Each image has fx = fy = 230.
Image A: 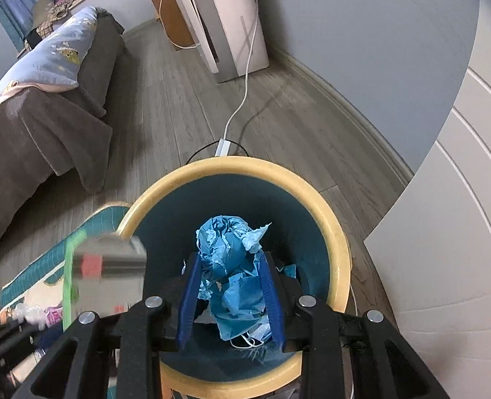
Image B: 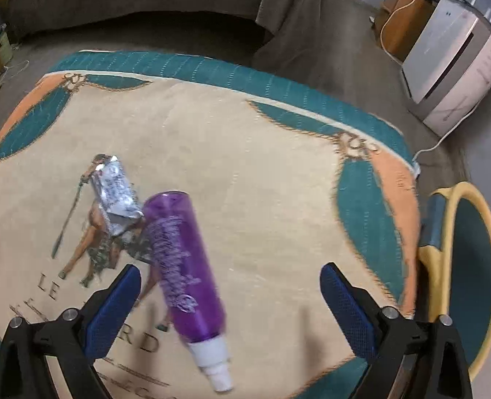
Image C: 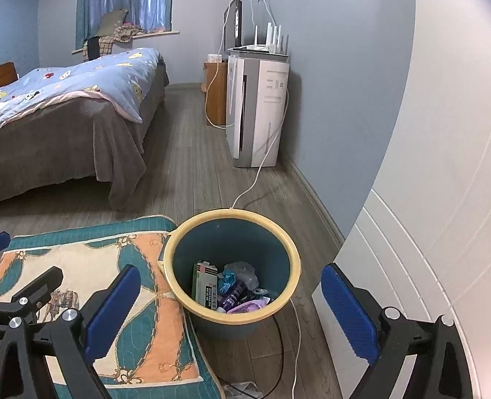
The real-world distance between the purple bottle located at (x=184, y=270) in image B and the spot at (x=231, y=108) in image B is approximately 14.6 cm.
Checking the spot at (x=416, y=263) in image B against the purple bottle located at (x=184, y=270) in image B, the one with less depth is the purple bottle located at (x=184, y=270) in image B.
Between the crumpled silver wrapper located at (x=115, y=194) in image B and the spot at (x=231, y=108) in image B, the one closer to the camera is the crumpled silver wrapper located at (x=115, y=194) in image B.
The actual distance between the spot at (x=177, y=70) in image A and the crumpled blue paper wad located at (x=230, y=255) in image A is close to 117.0 cm.
